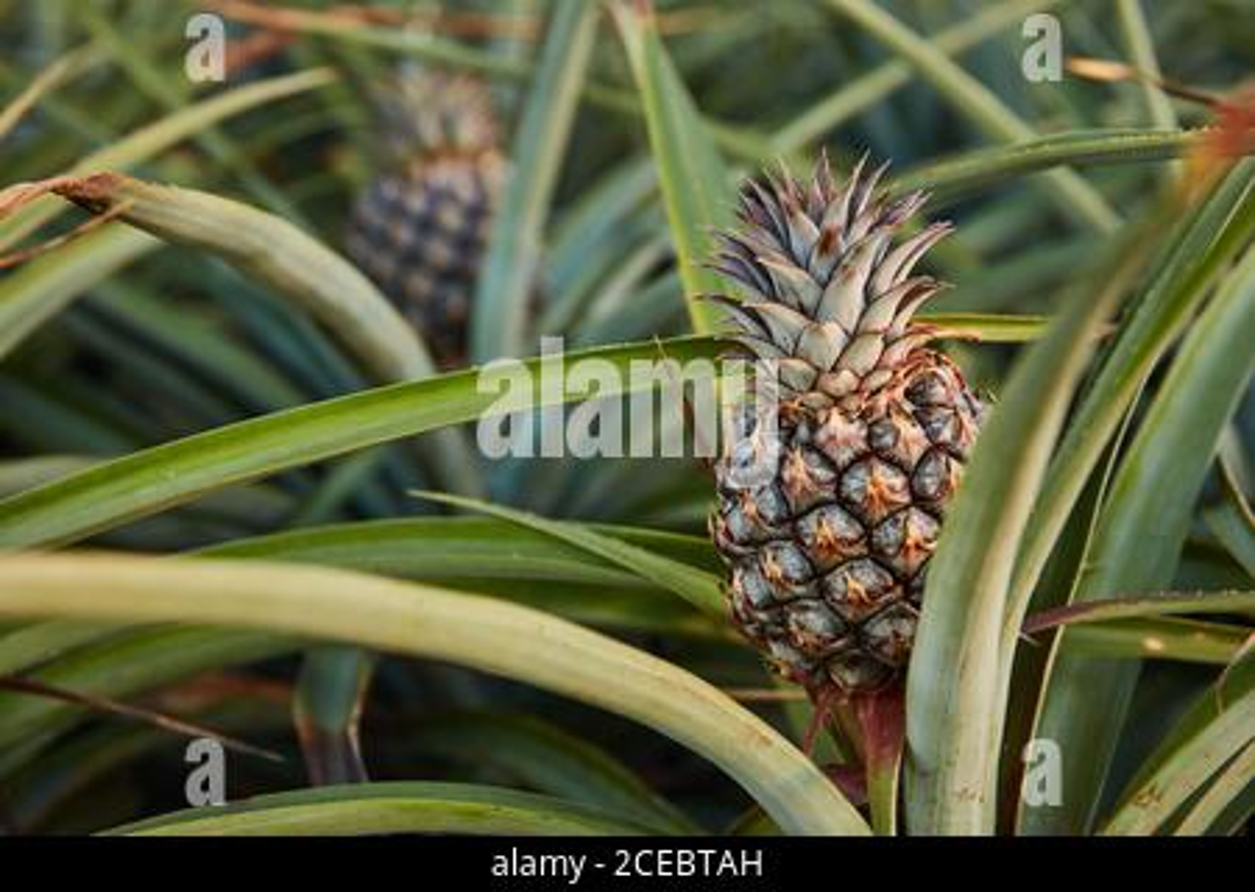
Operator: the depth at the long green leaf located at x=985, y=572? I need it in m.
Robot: 1.13 m.
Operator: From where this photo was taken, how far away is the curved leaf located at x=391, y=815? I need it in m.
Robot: 1.25 m.
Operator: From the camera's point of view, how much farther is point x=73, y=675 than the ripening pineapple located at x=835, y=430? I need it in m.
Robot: 0.22 m.
